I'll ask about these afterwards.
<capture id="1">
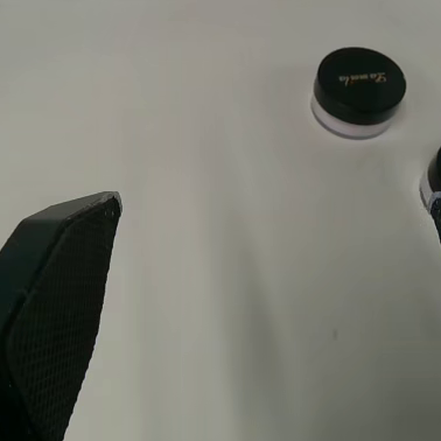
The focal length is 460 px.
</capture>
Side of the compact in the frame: right.
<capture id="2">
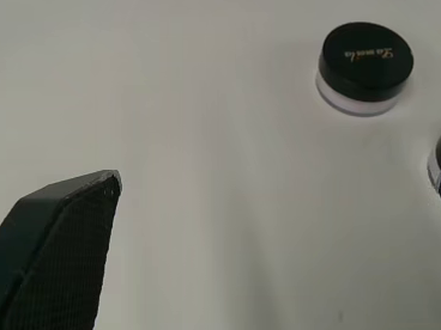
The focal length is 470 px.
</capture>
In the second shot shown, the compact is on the right.
